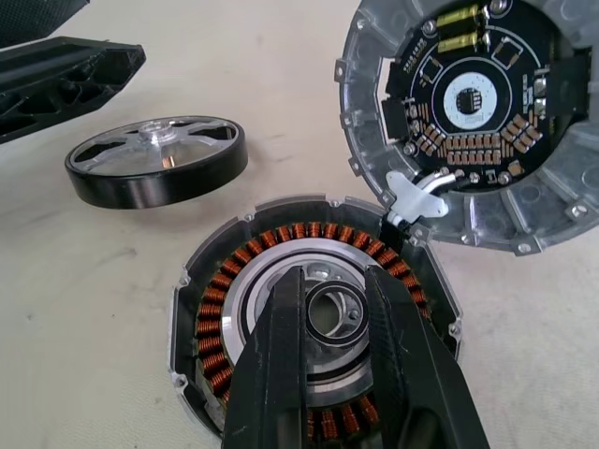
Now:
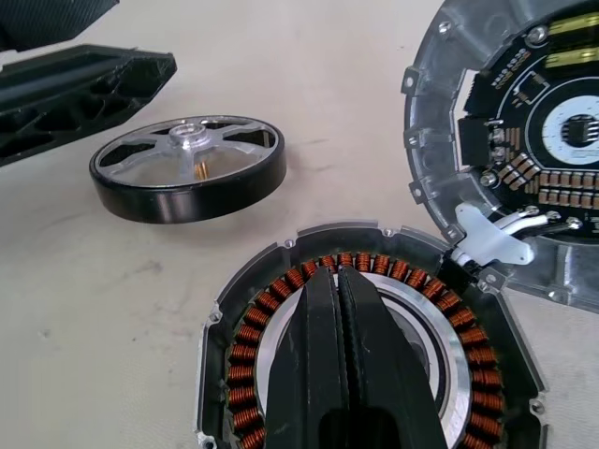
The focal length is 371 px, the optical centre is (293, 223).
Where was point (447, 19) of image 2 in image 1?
[363, 17]
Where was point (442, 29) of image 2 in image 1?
[359, 26]
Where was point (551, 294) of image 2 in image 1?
[463, 238]
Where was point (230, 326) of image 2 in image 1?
[199, 293]
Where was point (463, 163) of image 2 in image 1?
[389, 137]
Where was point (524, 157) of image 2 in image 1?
[433, 127]
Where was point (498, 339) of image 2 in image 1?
[427, 283]
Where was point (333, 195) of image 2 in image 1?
[292, 181]
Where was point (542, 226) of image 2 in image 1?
[452, 183]
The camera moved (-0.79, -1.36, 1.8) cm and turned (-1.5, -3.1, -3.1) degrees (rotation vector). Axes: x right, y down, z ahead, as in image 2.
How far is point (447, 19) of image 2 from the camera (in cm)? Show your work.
Same point in image 1: (363, 17)
Lens distortion: small
Corrected for the turn = (363, 17) rotated by (1.5, 3.1, 3.1) degrees = (397, 6)
Disparity in x = 397 - 447 = -50 px
Pixels from centre = 397 - 293 = 104 px
Depth = (focal length × move right - pixels from centre × move ahead) / disparity = (371 × (-0.79) - 104 × 1.8) / (-50) = (-293.09 - 187.2) / (-50) = -480.29 / (-50) = 9.6 cm
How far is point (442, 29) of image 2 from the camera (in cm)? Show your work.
Same point in image 1: (359, 26)
Lens distortion: small
Corrected for the turn = (359, 26) rotated by (1.5, 3.1, 3.1) degrees = (392, 15)
Disparity in x = 392 - 442 = -50 px
Pixels from centre = 392 - 293 = 99 px
Depth = (focal length × move right - pixels from centre × move ahead) / disparity = (371 × (-0.79) - 99 × 1.8) / (-50) = (-293.09 - 178.2) / (-50) = -471.29 / (-50) = 9.4 cm
